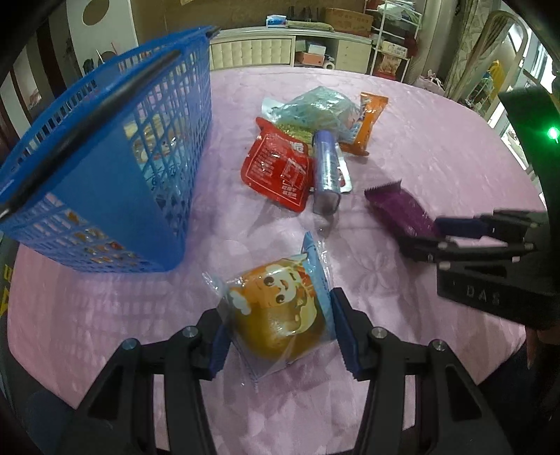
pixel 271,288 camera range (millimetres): 99
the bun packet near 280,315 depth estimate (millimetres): 95
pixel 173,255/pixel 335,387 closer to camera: pixel 335,387
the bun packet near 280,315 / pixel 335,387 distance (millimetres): 80
